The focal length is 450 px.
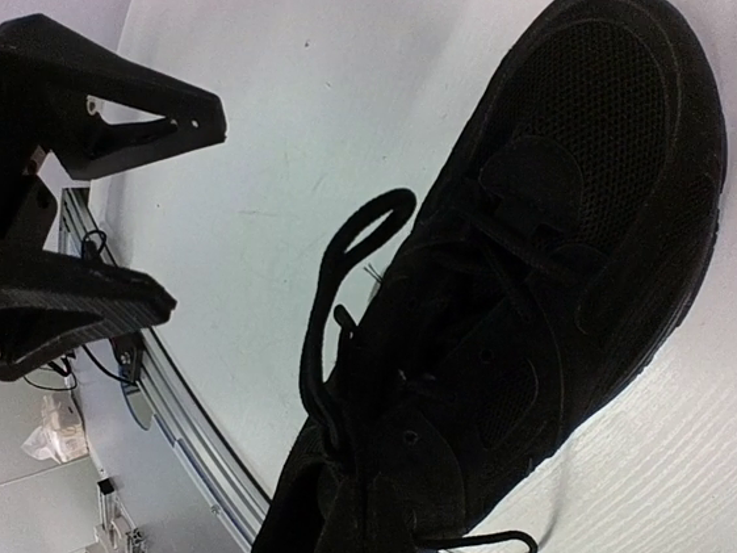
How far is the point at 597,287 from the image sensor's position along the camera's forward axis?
0.367 feet

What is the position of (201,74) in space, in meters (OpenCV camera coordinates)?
(-0.136, -0.164, 0.327)

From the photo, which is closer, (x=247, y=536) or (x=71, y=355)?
(x=247, y=536)

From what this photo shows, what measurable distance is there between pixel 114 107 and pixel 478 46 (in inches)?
17.55

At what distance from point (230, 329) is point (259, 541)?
19.9 cm

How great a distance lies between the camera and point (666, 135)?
0.099m

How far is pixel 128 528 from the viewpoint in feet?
2.325

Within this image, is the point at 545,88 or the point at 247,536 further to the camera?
the point at 247,536

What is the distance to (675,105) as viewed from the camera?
9.6 cm

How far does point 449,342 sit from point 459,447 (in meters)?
0.032

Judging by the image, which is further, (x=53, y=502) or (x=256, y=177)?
(x=53, y=502)

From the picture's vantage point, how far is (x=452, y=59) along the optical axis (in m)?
0.194

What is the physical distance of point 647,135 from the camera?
100 millimetres

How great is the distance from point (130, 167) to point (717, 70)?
0.221 m

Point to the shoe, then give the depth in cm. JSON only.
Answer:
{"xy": [548, 267], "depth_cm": 11.0}

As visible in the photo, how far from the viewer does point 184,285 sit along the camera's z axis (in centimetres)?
38.5

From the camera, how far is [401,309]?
0.134 metres

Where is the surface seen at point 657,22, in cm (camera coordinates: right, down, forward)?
(7.9, -6.8, 9.2)
